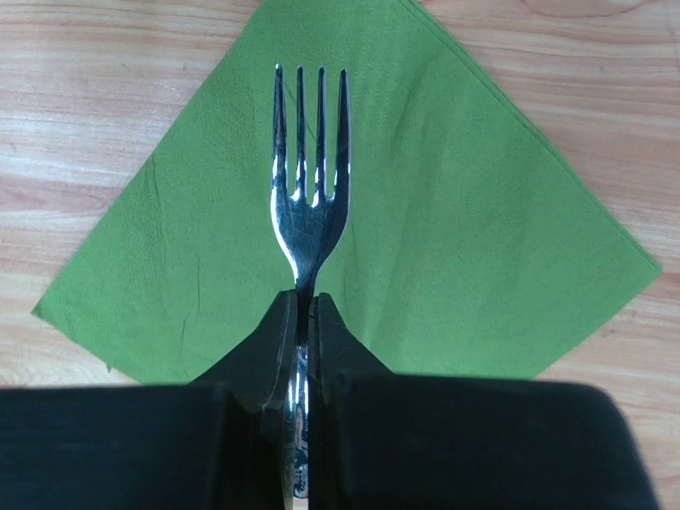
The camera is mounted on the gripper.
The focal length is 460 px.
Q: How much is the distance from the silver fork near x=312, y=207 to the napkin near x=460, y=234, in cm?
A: It comes to 8.6 cm.
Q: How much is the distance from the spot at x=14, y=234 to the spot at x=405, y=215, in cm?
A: It comes to 17.3 cm.
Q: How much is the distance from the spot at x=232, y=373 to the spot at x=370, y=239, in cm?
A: It comes to 12.2 cm.
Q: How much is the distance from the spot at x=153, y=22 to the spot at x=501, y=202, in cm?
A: It comes to 15.4 cm.
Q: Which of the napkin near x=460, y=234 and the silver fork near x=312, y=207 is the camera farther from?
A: The napkin is more distant.
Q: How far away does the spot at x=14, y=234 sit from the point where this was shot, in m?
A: Approximately 0.191 m.
